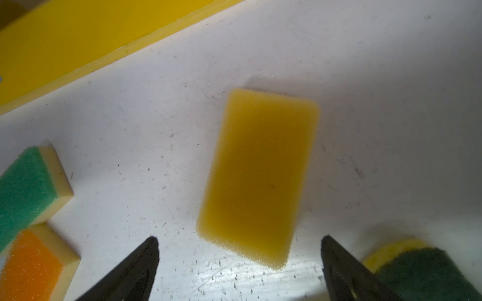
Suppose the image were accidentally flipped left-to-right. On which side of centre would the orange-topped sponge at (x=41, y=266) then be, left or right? right
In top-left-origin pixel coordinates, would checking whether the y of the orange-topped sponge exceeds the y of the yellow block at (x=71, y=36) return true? yes
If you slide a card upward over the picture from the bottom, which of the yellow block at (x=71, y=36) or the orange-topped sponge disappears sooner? the orange-topped sponge
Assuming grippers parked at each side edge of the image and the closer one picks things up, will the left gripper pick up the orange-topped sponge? yes
